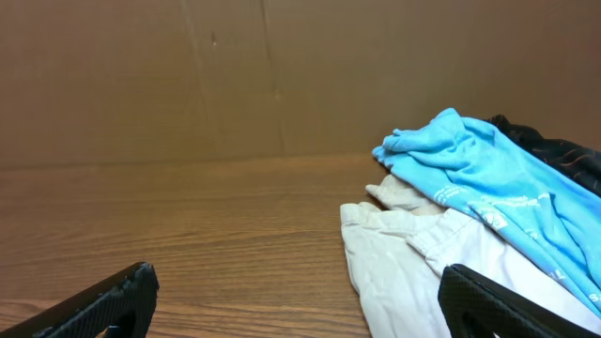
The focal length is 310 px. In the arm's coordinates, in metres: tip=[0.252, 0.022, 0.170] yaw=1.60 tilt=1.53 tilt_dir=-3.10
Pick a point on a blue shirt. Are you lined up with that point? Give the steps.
Blue shirt: at (479, 169)
Spot straight below the gripper: below the picture
Gap right in the picture ≈ 0.215 m
Gap up in the picture ≈ 0.274 m
Picture right, in the arm's axes = (cos(yaw), sin(yaw)) = (cos(1.60), sin(1.60)) = (-0.029, 1.000)
Picture up, in the arm's axes = (-sin(yaw), cos(yaw)) = (-1.000, -0.029)
Move = gap right × picture right + gap up × picture up = 0.215 × (-0.029, 1.000) + 0.274 × (-1.000, -0.029) = (-0.280, 0.207) m
New position = tip + move = (0.252, 0.022) + (-0.280, 0.207) = (-0.028, 0.229) m
Distance to move = √((-0.280)² + 0.207²) = 0.348 m
Lined up (within 0.02 m)? 0.348 ≥ 0.02, so no
